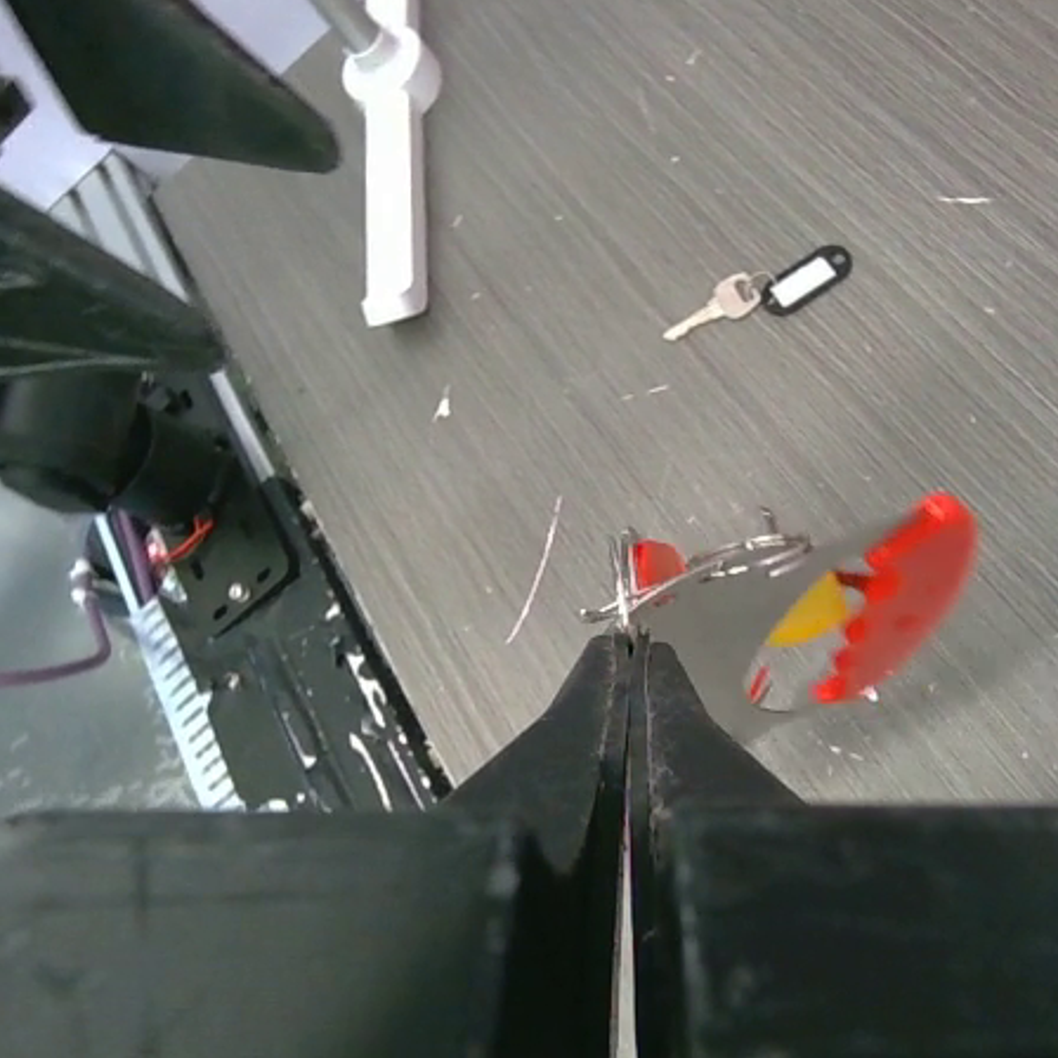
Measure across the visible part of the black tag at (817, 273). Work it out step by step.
Real size ≈ 4.8 cm
Endpoints: (764, 306), (849, 255)
Size in pixels = sqrt((849 - 764)^2 + (306 - 255)^2) = 99 px
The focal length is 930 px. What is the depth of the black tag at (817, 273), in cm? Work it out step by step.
Depth = focal length * real size / size in pixels = 930 * 4.8 / 99 = 45.1 cm
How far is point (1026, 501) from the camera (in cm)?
39.8
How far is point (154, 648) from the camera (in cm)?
55.0
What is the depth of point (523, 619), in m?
0.469
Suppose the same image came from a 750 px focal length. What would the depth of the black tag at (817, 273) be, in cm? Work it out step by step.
Depth = focal length * real size / size in pixels = 750 * 4.8 / 99 = 36.4 cm
